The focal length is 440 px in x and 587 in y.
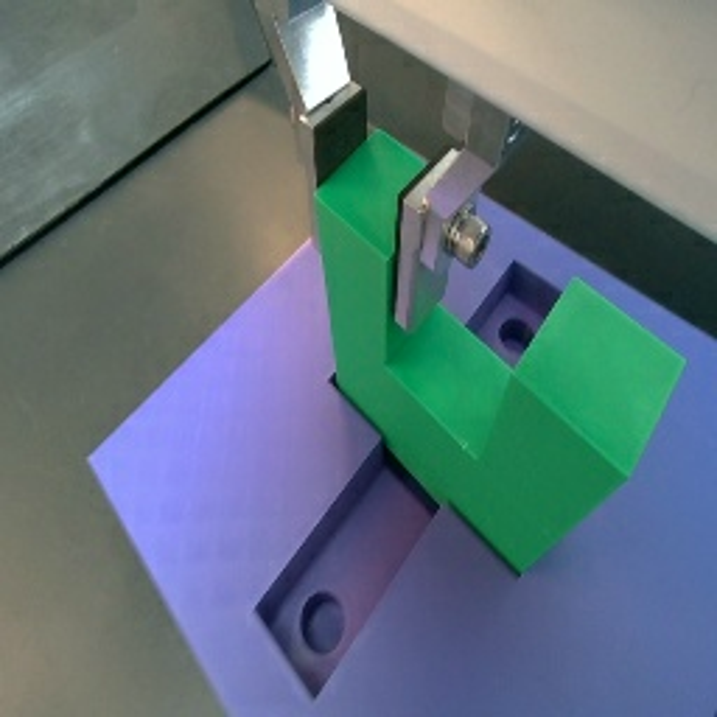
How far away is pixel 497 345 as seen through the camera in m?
0.238

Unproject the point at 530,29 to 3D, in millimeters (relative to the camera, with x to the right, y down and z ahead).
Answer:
(27, -37, 65)

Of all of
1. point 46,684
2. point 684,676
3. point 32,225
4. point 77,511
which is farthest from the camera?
point 32,225

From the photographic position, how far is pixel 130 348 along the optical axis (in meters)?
0.301

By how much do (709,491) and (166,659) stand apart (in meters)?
0.247

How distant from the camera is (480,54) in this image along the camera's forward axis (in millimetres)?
72

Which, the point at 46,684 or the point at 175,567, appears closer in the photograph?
the point at 175,567

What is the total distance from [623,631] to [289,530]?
12.6 centimetres

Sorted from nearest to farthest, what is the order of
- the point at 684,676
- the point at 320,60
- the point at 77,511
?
the point at 320,60 → the point at 684,676 → the point at 77,511

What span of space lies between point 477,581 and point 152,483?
14.2 cm

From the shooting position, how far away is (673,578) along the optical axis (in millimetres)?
160

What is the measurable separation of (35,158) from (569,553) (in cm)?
43.3

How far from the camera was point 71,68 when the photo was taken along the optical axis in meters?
0.371

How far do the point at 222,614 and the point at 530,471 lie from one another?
120 millimetres

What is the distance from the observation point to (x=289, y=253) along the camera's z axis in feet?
1.080

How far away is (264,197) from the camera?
1.184 feet

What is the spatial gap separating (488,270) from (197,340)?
0.193m

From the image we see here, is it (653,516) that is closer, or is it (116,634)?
(653,516)

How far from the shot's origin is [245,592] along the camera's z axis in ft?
0.559

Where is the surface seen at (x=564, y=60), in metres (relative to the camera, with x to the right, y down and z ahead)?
(0.031, -0.033, 0.064)

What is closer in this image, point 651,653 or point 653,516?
point 651,653

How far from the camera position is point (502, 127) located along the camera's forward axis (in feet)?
0.325

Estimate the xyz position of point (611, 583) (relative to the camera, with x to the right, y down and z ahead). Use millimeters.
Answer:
(97, 63, 161)
